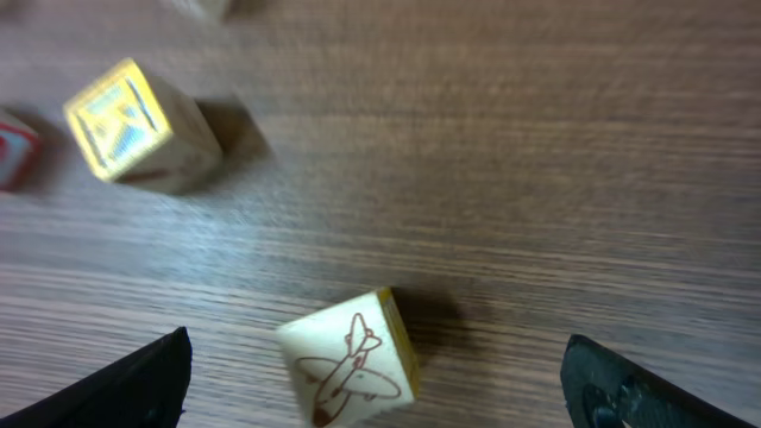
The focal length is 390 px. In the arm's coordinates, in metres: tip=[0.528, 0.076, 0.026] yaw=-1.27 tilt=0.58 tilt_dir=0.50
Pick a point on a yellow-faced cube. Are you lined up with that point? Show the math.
Yellow-faced cube: pixel (146, 142)
Spot straight below the gripper: (378, 349)
Offset right in the picture ~ -0.073 m
Offset up in the picture ~ 0.059 m
Picture right, in the arm's axes = (cos(yaw), sin(yaw)) = (cos(-1.27), sin(-1.27)) = (0.296, -0.955)
Picture up, in the arm's axes = (-sin(yaw), cos(yaw)) = (0.955, 0.296)
Move = offset right * picture right + offset up * picture up = -0.073 * (0.296, -0.955) + 0.059 * (0.955, 0.296) = (0.035, 0.087) m
Goal = tip + move = (0.528, 0.076) + (0.035, 0.087) = (0.563, 0.163) m
Distance to move = sqrt(0.035**2 + 0.087**2) = 0.094 m
Lined up (within 0.02 m)? 0.094 >= 0.02, so no
